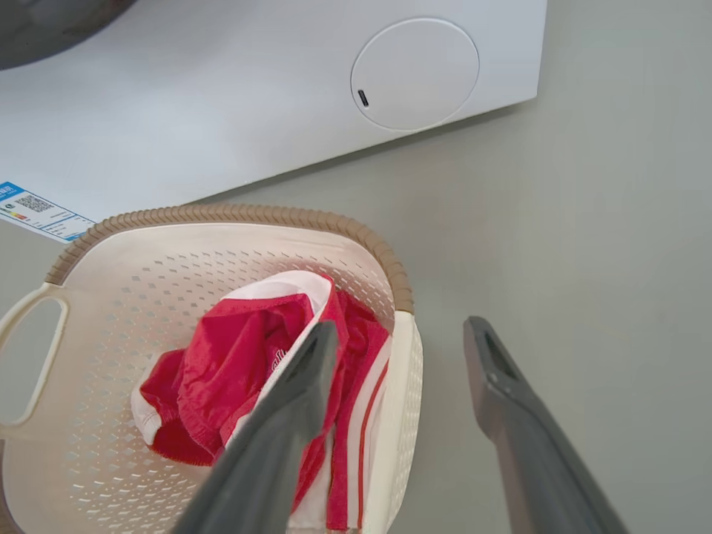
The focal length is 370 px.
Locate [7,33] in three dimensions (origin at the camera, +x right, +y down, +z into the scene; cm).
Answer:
(-20.3, -13.6, 22.7)

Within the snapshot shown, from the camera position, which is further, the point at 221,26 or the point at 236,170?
the point at 236,170

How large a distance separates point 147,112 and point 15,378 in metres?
0.388

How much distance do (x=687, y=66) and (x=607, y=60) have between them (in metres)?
0.073

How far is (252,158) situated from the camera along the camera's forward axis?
1.325 ft

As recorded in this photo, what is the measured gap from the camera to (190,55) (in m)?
0.301

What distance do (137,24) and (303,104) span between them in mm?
131

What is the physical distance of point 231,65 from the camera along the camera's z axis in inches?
12.37

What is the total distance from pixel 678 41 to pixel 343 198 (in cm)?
37.2

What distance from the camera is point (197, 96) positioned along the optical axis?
0.333 m

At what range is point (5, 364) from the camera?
1.578 ft

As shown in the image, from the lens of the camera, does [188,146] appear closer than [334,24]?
No

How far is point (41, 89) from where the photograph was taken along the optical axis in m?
0.299

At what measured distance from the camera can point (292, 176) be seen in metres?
0.433

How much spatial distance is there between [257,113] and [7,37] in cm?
17.3

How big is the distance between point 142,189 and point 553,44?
1.523 feet

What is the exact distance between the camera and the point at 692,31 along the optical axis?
13.05 inches

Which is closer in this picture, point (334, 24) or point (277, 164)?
point (334, 24)

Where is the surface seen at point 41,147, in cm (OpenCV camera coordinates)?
(-27.3, -10.3, 34.3)

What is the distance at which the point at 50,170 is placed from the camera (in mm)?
366

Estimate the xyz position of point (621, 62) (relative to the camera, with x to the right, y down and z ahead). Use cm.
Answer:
(26.5, -20.6, 34.4)
